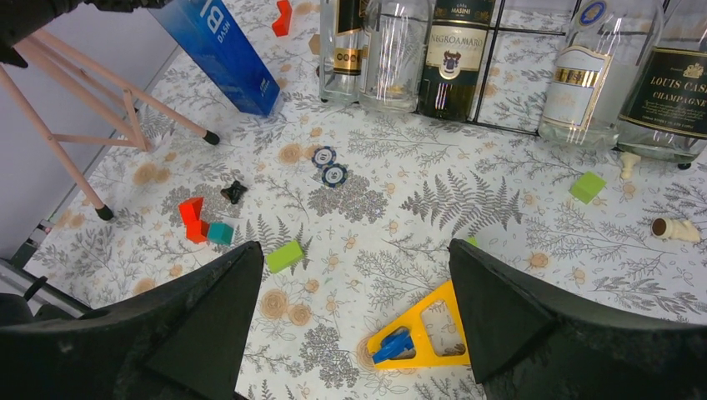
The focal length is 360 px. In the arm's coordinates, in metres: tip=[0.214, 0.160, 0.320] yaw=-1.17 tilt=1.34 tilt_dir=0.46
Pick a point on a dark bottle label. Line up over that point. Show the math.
Dark bottle label: pixel (666, 104)
Going straight down, the gripper lands at: (419, 333)
Gap right in the image: about 0.284 m
Gap up in the image: about 0.213 m
Image right, in the arm's axes = (cos(yaw), sin(yaw)) = (cos(-1.17), sin(-1.17)) = (0.390, -0.921)
Image up, in the arm's axes = (-sin(yaw), cos(yaw)) = (0.921, 0.390)
Move = gap right * image right + gap up * image up = 0.284 * (0.390, -0.921) + 0.213 * (0.921, 0.390) = (0.307, -0.178) m
Target = tip + move = (0.214, 0.160) + (0.307, -0.178) = (0.521, -0.018) m
Length of the move = sqrt(0.307^2 + (-0.178)^2) = 0.355 m
Already lined up (within 0.02 m)? 0.355 >= 0.02, so no
